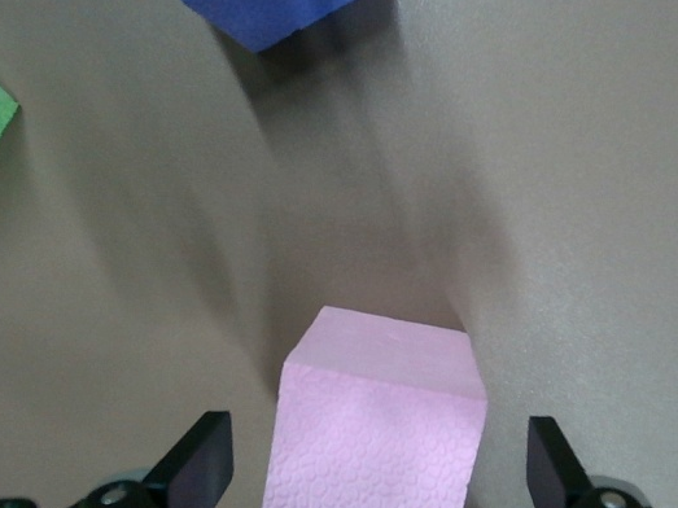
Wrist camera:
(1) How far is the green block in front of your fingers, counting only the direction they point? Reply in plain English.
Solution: Measured along the approach axis, the fingertips are short of the green block by 0.035 m.
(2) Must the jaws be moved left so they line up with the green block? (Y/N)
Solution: Y
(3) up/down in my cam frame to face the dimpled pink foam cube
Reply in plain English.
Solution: Per the wrist feed, pointing the jaws at the dimpled pink foam cube needs a move up.
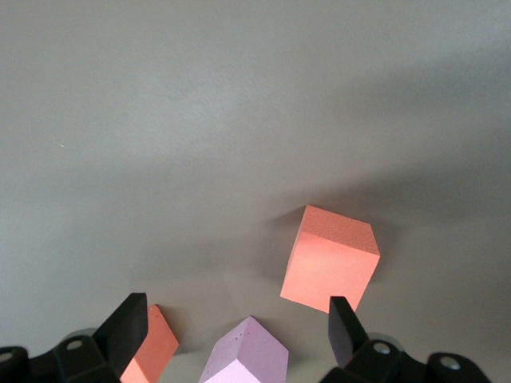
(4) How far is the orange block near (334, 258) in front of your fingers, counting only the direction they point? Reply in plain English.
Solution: Measured along the approach axis, the fingertips are short of the orange block near (334, 258) by 0.068 m.
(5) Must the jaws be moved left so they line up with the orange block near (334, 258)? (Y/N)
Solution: N
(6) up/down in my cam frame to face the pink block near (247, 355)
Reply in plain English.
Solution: Per the wrist feed, pointing the jaws at the pink block near (247, 355) needs a move down.
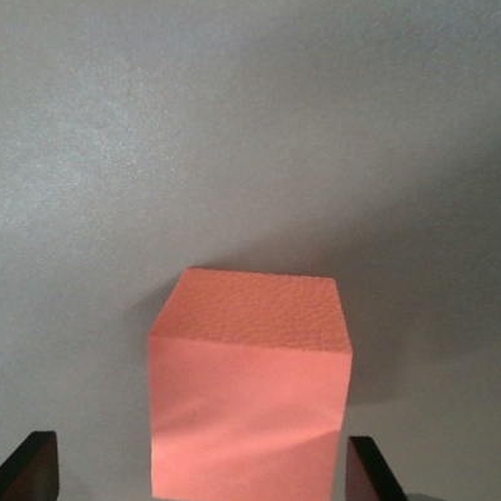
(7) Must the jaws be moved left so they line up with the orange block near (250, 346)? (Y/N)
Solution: N
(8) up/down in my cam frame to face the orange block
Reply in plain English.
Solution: Per the wrist feed, pointing the jaws at the orange block needs a move up.
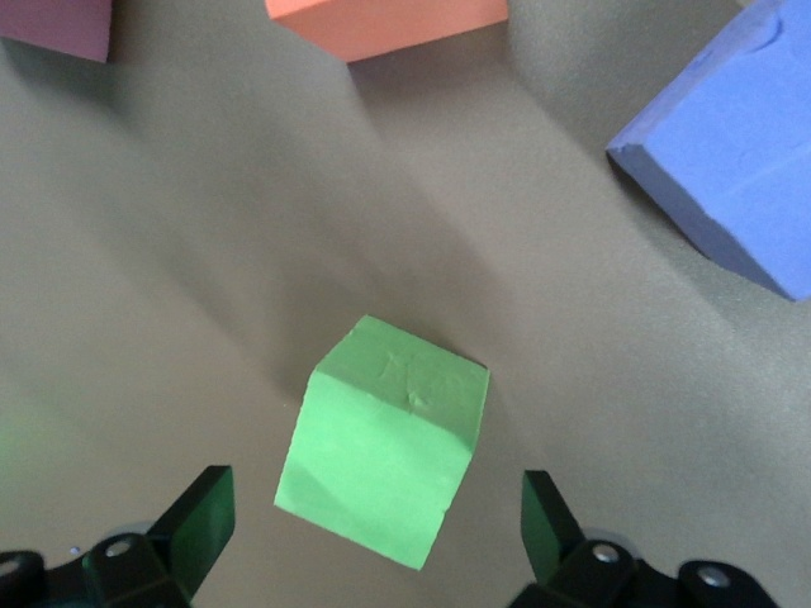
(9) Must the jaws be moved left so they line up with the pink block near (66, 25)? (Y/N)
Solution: Y
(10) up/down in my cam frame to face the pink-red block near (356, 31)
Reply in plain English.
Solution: Per the wrist feed, pointing the jaws at the pink-red block near (356, 31) needs a move up.
